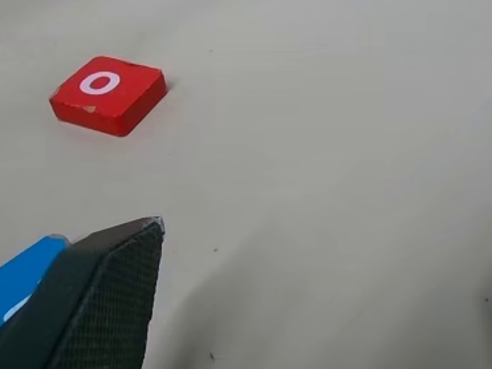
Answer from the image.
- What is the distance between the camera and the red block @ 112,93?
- About 177 mm.
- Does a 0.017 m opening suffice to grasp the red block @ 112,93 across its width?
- No.
